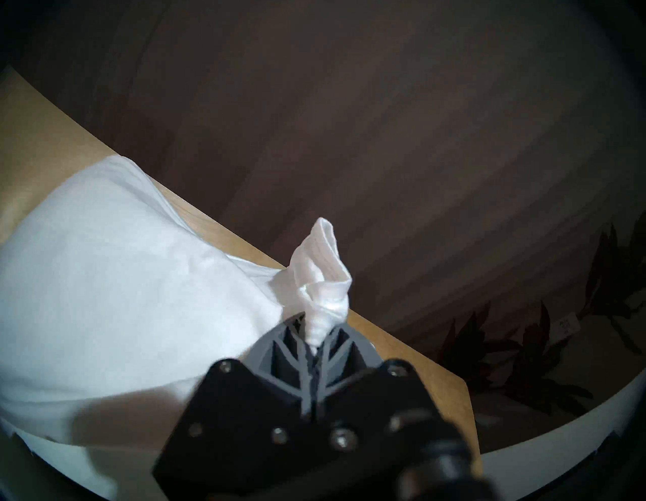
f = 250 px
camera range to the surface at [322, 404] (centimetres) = 6.8
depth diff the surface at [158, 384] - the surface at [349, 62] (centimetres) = -45.1
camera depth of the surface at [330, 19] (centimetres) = 49.8
